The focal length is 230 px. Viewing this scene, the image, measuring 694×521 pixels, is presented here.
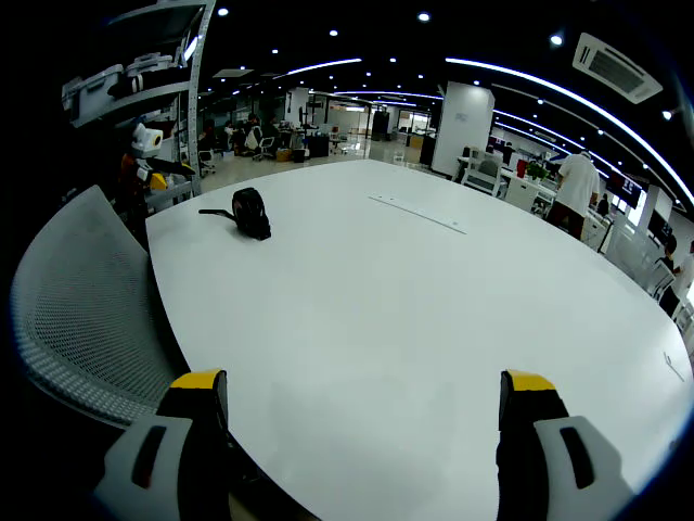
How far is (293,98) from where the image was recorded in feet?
16.499

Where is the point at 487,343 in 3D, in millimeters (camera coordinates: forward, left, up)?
(261, -177, -104)

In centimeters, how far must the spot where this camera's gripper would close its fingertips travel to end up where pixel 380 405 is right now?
10.1

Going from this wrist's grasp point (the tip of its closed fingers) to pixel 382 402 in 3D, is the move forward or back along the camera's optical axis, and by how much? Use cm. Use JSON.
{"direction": "forward", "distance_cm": 7.0}

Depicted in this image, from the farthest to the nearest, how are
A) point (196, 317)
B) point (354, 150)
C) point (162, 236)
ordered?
1. point (354, 150)
2. point (162, 236)
3. point (196, 317)

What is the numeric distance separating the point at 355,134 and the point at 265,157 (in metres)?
2.581

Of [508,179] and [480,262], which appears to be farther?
[508,179]

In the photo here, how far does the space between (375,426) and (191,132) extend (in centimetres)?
132.1

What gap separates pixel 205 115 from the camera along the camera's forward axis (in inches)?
171.82

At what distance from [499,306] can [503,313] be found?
0.61 inches

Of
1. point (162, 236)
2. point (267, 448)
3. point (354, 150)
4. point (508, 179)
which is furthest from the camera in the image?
point (354, 150)

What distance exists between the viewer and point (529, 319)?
300 mm

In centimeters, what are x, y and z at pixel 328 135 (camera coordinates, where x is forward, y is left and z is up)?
(469.4, 64.4, 304.5)

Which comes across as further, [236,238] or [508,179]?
[508,179]

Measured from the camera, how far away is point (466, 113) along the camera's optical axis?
160.47 inches

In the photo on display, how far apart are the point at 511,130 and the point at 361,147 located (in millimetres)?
4514

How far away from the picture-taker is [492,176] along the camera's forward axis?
2.444m

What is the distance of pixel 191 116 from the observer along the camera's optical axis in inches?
28.86

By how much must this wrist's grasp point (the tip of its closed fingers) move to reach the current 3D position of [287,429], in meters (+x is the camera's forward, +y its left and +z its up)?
(0.037, 0.065, -0.085)

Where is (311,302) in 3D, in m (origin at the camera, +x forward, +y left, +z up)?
(0.299, 0.058, -0.048)

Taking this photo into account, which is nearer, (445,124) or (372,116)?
(445,124)

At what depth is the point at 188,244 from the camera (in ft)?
1.252

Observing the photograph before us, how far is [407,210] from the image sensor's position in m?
0.611

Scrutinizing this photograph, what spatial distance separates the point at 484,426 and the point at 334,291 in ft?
0.851

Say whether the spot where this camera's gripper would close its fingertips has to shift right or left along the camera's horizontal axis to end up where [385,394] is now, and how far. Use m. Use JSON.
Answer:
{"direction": "right", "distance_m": 0.026}

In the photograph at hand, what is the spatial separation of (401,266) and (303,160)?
4.866 m

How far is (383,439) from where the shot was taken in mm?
164
